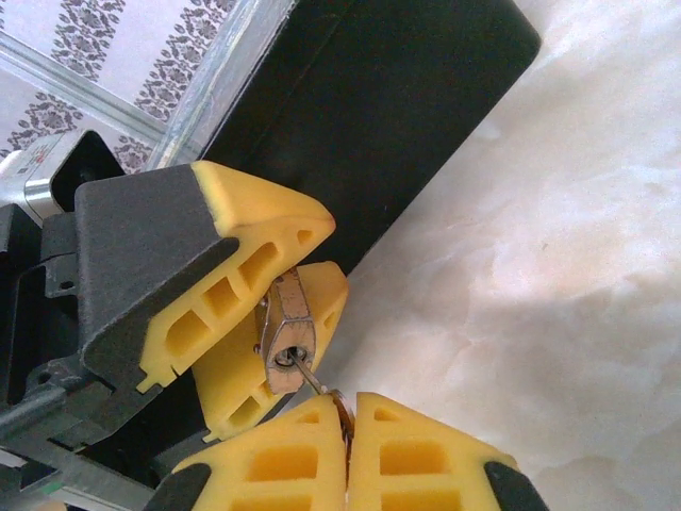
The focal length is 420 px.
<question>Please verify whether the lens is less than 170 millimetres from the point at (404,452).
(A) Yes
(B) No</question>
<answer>A</answer>
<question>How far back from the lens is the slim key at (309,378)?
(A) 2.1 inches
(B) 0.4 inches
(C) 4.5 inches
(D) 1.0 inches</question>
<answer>C</answer>
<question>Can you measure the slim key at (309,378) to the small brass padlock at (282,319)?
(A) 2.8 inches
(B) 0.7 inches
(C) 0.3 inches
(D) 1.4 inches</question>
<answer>B</answer>
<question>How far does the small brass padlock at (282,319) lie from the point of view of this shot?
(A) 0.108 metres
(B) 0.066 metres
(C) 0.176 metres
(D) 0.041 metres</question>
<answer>A</answer>
